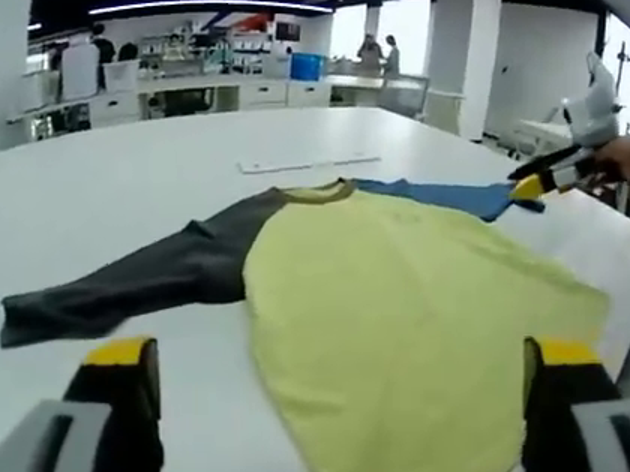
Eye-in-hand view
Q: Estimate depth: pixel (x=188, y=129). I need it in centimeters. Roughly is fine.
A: 80 centimeters.
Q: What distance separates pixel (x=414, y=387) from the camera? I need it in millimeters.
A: 205 millimeters.
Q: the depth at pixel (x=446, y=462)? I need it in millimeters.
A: 152 millimeters.
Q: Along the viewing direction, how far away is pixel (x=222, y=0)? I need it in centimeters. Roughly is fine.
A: 508 centimeters.
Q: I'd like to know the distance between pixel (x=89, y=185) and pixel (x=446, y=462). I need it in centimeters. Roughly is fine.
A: 63 centimeters.
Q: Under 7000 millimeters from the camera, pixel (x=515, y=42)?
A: Yes.
